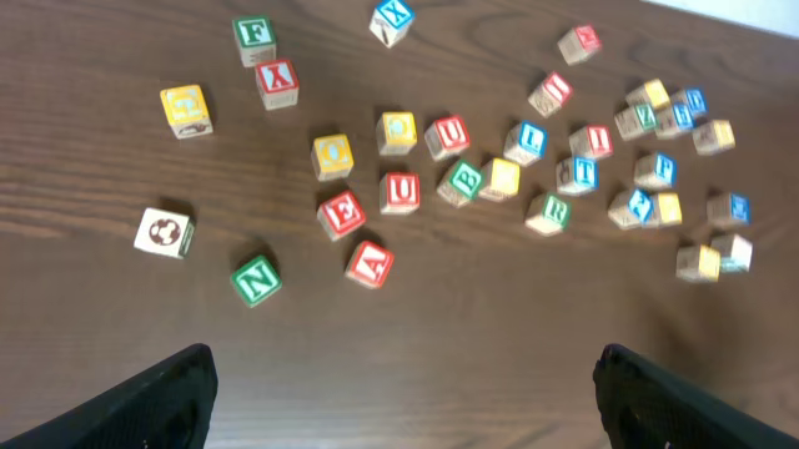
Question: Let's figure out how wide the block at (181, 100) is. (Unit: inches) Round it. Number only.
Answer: 1

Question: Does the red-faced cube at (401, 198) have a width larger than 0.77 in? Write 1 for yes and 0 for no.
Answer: 1

